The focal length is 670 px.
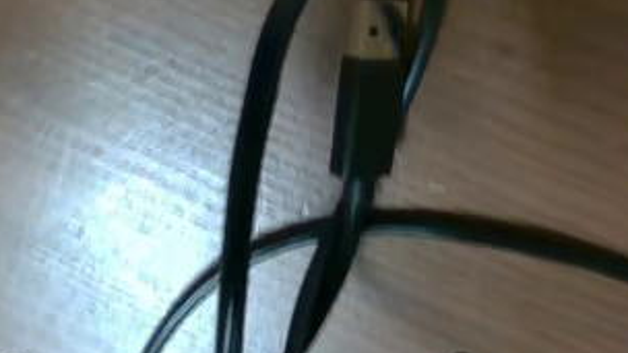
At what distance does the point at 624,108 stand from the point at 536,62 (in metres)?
0.023

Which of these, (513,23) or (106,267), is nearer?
(513,23)

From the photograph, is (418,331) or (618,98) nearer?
(618,98)

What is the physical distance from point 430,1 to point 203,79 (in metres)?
0.056

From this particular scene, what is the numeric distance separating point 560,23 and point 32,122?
0.431 ft

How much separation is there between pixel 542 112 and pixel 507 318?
0.055 meters

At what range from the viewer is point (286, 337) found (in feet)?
0.612

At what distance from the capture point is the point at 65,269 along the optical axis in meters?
0.185

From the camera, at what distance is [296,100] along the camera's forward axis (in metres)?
0.166

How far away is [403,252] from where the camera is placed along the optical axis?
17.7 centimetres

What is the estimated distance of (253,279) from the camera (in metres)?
0.182

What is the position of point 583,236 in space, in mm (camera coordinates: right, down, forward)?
(65, 15, 173)

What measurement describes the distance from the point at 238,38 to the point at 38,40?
0.171ft

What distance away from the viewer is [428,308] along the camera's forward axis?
7.14 inches

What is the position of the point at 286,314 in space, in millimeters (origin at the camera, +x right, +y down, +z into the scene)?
(-8, 38, 185)

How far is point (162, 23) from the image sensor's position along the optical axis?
0.162 metres

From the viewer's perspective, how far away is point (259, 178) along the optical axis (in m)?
0.173

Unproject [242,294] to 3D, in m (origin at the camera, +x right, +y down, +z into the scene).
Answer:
(-0.020, 0.032, 0.183)

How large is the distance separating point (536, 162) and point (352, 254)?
0.162 feet

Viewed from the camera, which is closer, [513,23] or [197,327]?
[513,23]

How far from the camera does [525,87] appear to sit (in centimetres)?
16.2
